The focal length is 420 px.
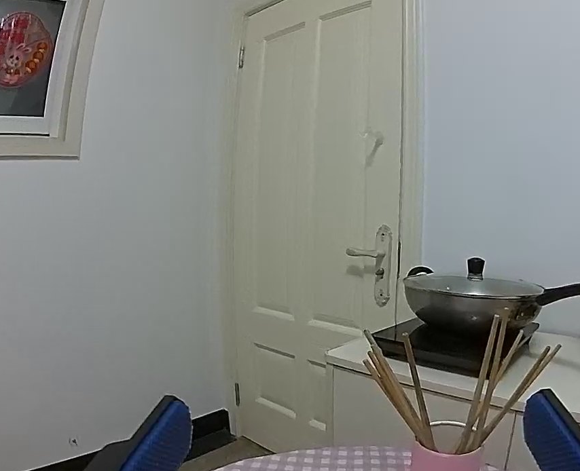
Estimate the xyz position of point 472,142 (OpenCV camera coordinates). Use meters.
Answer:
(0.492, -0.268, 1.064)

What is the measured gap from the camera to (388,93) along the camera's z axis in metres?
1.252

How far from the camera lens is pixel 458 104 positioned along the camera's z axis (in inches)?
42.87

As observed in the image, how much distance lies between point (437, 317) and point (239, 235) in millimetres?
1123

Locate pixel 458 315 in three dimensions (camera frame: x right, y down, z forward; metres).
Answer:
(0.315, 0.148, 0.738)

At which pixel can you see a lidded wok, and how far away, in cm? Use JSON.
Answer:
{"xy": [474, 300], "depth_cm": 70.7}

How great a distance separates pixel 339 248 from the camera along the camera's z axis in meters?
1.399

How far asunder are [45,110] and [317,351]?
1388 millimetres

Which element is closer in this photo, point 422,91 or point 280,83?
point 422,91

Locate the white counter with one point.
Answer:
(572, 396)

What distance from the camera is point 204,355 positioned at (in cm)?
181.8

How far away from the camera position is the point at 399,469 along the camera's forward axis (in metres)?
0.485

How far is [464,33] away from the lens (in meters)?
1.065

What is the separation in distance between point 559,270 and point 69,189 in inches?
62.67

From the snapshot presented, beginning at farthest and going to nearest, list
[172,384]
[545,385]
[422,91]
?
[172,384]
[422,91]
[545,385]

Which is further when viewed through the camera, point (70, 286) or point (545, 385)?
point (70, 286)

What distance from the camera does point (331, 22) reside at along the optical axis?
1423 millimetres

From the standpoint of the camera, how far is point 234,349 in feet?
5.977

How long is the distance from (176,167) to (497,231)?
126.3 centimetres
